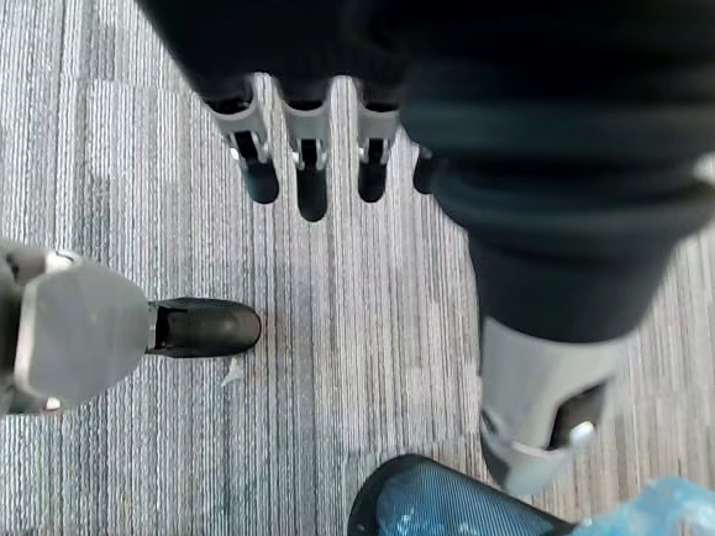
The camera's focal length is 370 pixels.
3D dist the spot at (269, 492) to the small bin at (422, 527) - 183 millimeters.
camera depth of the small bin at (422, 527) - 370 millimeters.
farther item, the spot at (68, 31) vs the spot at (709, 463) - The spot at (709, 463).
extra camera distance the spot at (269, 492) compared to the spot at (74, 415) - 59 millimeters.
